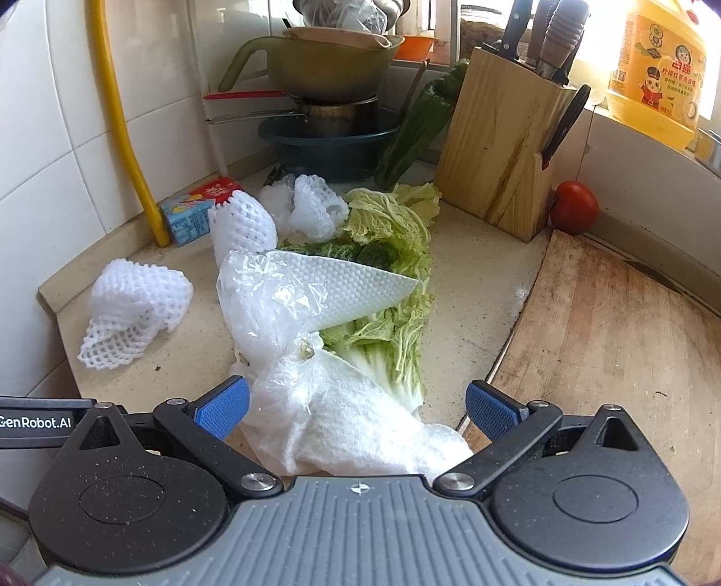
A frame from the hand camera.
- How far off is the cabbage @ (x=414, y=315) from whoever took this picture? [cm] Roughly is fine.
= 26
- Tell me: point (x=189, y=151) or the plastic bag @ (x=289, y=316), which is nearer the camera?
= plastic bag @ (x=289, y=316)
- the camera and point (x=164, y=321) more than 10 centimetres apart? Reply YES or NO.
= YES
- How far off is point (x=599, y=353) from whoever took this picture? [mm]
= 223
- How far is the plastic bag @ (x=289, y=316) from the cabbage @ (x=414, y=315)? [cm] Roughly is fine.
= 12
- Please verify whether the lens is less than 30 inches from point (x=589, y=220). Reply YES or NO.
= YES
